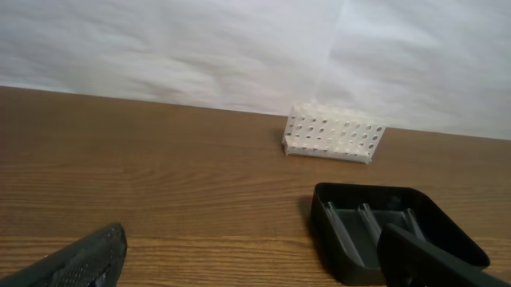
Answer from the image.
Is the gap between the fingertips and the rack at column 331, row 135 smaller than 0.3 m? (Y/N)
N
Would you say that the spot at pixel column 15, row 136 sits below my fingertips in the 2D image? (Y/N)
N
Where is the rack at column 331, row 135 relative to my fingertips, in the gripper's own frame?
0.144 m to the right; 0.129 m down; 0.385 m forward
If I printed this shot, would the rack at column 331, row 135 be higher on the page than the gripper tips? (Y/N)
Y
